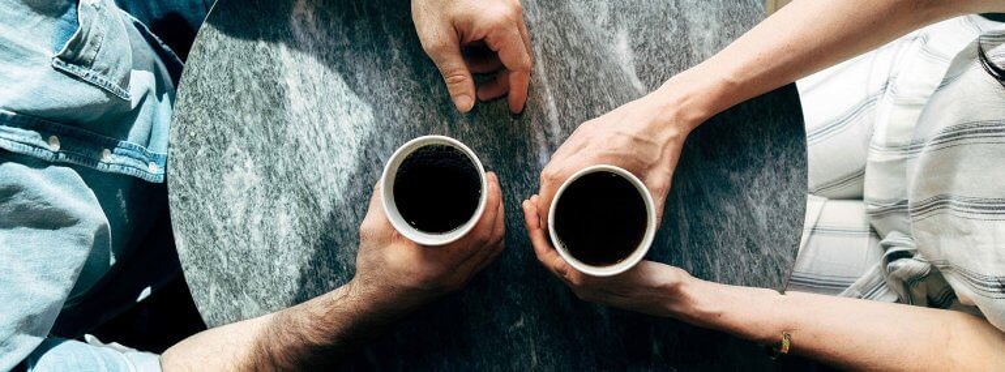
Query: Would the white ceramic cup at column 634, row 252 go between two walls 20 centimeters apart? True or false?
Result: True
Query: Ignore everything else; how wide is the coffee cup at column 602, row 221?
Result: I'd estimate 8.6 centimeters.
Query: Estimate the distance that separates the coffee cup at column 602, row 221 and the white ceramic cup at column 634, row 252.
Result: I'd say 4.7 centimeters.
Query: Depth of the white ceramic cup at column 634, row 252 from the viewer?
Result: Roughly 51.5 centimeters from the viewpoint.
